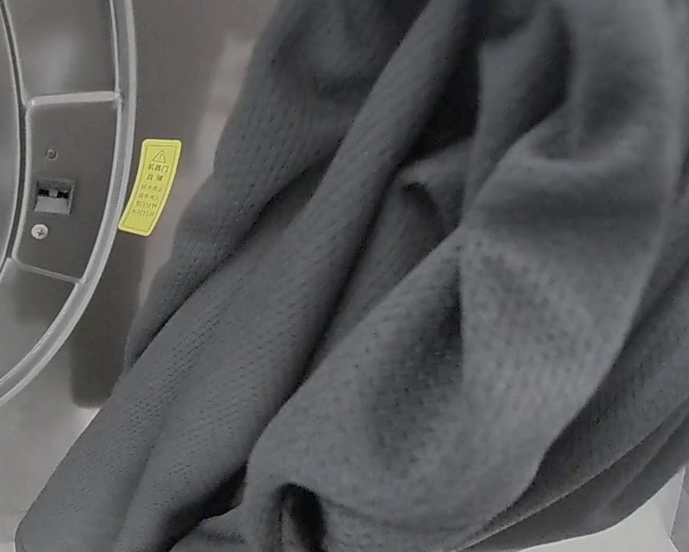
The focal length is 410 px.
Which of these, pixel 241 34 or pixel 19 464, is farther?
pixel 19 464

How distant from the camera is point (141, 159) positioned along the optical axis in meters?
0.183

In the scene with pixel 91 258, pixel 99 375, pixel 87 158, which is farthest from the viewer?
pixel 99 375

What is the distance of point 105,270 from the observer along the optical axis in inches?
8.29

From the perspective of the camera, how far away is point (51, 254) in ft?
0.628

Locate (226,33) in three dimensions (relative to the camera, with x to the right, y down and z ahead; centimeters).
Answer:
(-5.1, -10.9, 16.7)

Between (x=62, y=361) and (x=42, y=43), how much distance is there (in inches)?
7.57

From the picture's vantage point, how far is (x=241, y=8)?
16.3 centimetres

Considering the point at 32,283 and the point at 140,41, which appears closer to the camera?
the point at 140,41

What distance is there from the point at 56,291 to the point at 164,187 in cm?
9.0

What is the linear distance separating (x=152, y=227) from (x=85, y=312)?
0.071 m

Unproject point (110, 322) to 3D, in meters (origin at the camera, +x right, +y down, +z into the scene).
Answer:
(-0.146, 0.027, 0.233)

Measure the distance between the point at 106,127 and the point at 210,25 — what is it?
6.5cm

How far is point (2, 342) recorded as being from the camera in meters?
0.203

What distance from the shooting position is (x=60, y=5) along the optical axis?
12.7 cm

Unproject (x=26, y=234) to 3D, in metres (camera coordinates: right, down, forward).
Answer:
(-0.163, -0.025, 0.178)

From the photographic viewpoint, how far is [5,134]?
0.481 feet

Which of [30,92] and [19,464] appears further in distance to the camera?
[19,464]

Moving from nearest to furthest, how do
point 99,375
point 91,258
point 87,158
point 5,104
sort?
point 5,104 < point 87,158 < point 91,258 < point 99,375

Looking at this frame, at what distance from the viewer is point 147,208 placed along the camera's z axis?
20.1 centimetres

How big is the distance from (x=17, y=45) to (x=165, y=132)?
7.7 centimetres

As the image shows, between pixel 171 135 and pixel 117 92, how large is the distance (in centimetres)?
3.3

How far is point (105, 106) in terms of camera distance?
16.3 cm
